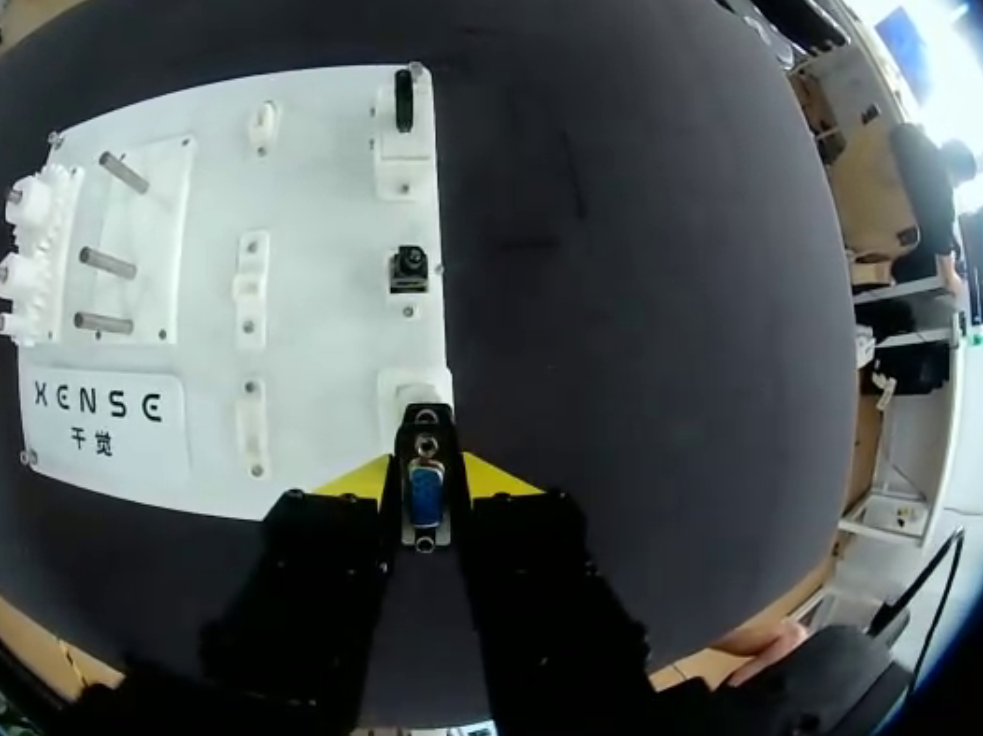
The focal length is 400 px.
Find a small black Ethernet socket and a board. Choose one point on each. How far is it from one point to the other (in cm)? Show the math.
Small black Ethernet socket: at (410, 269), depth ≈ 16.5 cm
Board: at (316, 273), depth ≈ 18.4 cm
Gap in the image plane ≈ 4.7 cm
Depth gap = 18.4 - 16.5 = 1.9 cm
Straight-line distance = sqrt(gap in the image plane^2 + depth gap^2) = sqrt(4.7^2 + 1.9^2) = 5.1 cm
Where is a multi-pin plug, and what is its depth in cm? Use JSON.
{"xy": [425, 494], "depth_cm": 9.6}
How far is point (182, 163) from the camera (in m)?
0.174
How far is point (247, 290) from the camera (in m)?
0.175
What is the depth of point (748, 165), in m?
0.242
